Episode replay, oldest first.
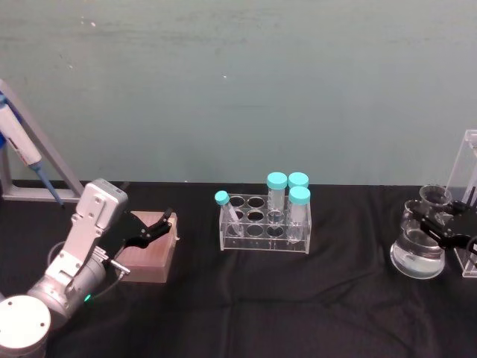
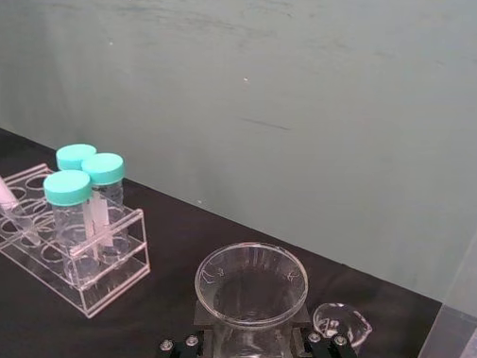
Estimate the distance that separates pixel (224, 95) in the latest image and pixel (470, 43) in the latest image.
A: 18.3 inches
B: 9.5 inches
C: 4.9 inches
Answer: A
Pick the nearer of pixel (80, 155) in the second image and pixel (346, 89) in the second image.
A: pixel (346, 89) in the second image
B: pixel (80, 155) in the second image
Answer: B
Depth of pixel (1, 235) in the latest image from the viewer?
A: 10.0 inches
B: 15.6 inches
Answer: B
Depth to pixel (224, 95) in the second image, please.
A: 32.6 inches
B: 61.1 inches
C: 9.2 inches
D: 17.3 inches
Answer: A
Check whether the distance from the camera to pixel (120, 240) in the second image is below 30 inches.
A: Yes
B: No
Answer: A
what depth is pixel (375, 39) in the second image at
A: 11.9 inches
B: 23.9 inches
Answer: B
